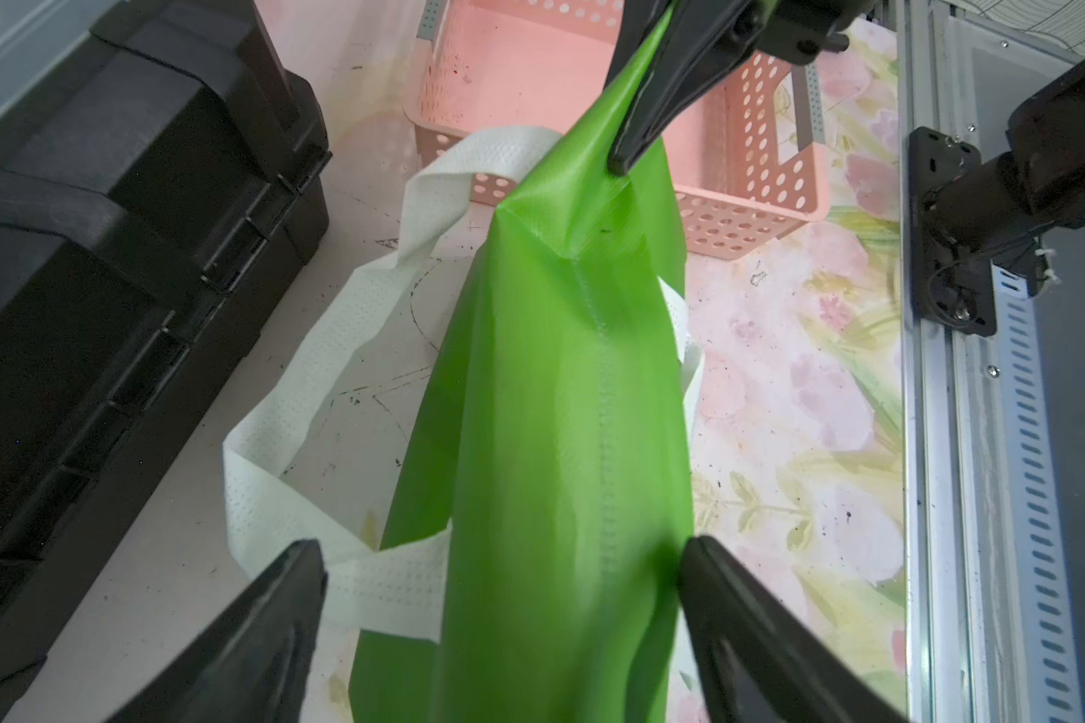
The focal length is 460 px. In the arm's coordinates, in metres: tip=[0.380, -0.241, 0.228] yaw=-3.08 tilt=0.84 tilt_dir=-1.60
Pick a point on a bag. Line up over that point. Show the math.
Bag: pixel (539, 524)
Spot straight below the gripper: (502, 564)
Offset right in the picture ≈ 0.006 m
Offset up in the picture ≈ 0.008 m
Picture right, in the arm's axes = (cos(yaw), sin(yaw)) = (cos(-3.08), sin(-3.08)) = (-0.998, -0.062)
Picture up, in the arm's axes = (-sin(yaw), cos(yaw)) = (0.062, -0.998)
Move = offset right × picture right + offset up × picture up = 0.006 × (-0.998, -0.062) + 0.008 × (0.062, -0.998) = (-0.005, -0.008) m
Goal = tip + move = (0.380, -0.241) + (-0.005, -0.008) = (0.375, -0.249) m
Distance to move = √((-0.005)² + (-0.008)²) = 0.009 m
Lined up already (within 0.02 m)? 0.009 < 0.02, so yes
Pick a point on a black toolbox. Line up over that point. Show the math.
Black toolbox: pixel (89, 246)
Spot straight below the gripper: (502, 564)
Offset right in the picture ≈ -0.134 m
Offset up in the picture ≈ 0.086 m
Picture right, in the arm's axes = (cos(yaw), sin(yaw)) = (cos(-3.08), sin(-3.08)) = (-0.998, -0.062)
Picture up, in the arm's axes = (-sin(yaw), cos(yaw)) = (0.062, -0.998)
Move = offset right × picture right + offset up × picture up = -0.134 × (-0.998, -0.062) + 0.086 × (0.062, -0.998) = (0.139, -0.078) m
Goal = tip + move = (0.380, -0.241) + (0.139, -0.078) = (0.519, -0.319) m
Distance to move = √(0.139² + (-0.078)²) = 0.159 m
Lined up already (within 0.02 m)? 0.159 ≥ 0.02, so no
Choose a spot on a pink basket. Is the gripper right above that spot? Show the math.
Pink basket: pixel (512, 52)
Spot straight below the gripper: (502, 564)
Offset right in the picture ≈ 0.032 m
Offset up in the picture ≈ 0.367 m
Picture right, in the arm's axes = (cos(yaw), sin(yaw)) = (cos(-3.08), sin(-3.08)) = (-0.998, -0.062)
Picture up, in the arm's axes = (-sin(yaw), cos(yaw)) = (0.062, -0.998)
Move = offset right × picture right + offset up × picture up = 0.032 × (-0.998, -0.062) + 0.367 × (0.062, -0.998) = (-0.009, -0.368) m
Goal = tip + move = (0.380, -0.241) + (-0.009, -0.368) = (0.371, -0.609) m
Distance to move = √((-0.009)² + (-0.368)²) = 0.368 m
Lined up (within 0.02 m)? 0.368 ≥ 0.02, so no
